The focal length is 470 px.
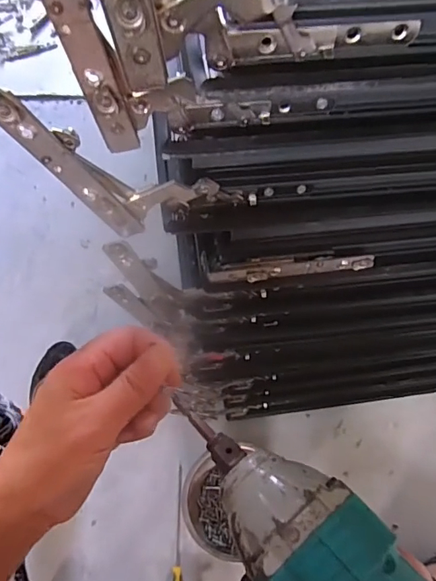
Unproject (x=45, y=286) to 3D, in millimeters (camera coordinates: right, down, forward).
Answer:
(-366, -4, 1000)

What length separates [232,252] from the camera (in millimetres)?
398

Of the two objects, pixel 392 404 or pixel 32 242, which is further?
pixel 32 242

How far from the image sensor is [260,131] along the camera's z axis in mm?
322

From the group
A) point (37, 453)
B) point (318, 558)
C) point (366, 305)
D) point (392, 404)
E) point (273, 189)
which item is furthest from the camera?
point (392, 404)

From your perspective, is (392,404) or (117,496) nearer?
(117,496)

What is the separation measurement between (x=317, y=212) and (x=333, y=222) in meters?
0.018

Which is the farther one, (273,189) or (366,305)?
(366,305)

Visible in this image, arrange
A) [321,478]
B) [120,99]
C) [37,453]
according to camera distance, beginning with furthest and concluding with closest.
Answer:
1. [120,99]
2. [37,453]
3. [321,478]

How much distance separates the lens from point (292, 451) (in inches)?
33.48

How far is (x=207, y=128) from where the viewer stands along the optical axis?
31.9 centimetres

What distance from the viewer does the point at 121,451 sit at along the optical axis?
2.710 ft

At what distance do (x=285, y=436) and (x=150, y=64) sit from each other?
760 millimetres

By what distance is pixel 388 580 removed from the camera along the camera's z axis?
18.5 cm

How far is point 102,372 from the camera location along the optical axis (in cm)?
27.0

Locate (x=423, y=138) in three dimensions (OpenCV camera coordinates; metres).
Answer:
(0.149, -0.109, 0.349)

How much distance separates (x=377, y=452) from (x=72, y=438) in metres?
0.772

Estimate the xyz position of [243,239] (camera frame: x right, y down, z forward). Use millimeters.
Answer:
(21, -40, 392)

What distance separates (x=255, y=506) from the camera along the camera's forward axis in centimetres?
21.0

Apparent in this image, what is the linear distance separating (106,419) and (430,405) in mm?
841

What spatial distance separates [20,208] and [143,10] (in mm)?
974

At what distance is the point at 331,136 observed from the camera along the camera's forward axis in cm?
33.8

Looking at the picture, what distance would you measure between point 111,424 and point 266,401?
0.569 metres
